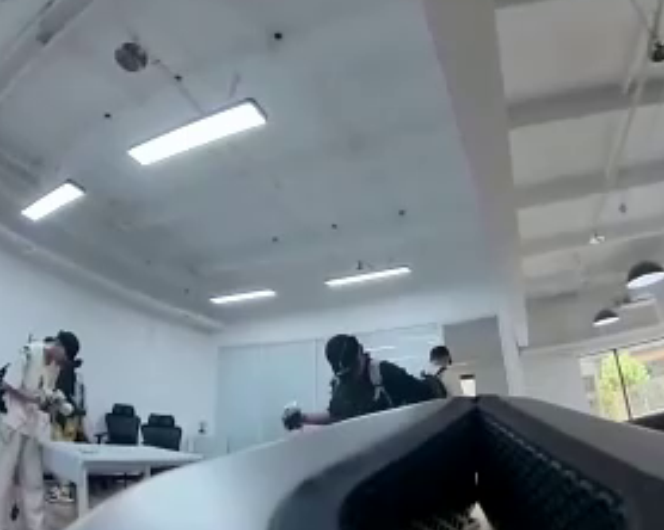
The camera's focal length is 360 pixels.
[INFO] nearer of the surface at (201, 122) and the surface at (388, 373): The surface at (388, 373).
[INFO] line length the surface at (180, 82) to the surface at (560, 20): 3.28 meters.
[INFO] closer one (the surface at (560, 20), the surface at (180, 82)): The surface at (560, 20).
